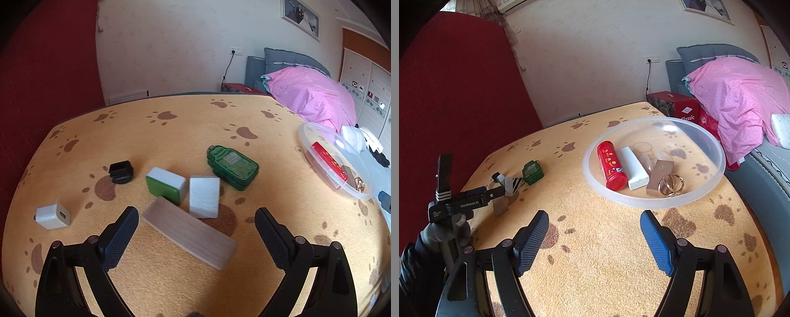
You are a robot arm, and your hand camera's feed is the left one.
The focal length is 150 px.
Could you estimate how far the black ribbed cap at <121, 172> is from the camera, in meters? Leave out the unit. 0.163
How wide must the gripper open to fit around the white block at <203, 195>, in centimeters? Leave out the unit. 3.1
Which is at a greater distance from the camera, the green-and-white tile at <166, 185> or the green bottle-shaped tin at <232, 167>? green bottle-shaped tin
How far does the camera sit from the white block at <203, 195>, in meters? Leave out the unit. 0.148
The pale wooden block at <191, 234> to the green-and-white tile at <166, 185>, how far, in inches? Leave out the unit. 2.1
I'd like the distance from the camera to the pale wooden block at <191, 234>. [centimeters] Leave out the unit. 12.3
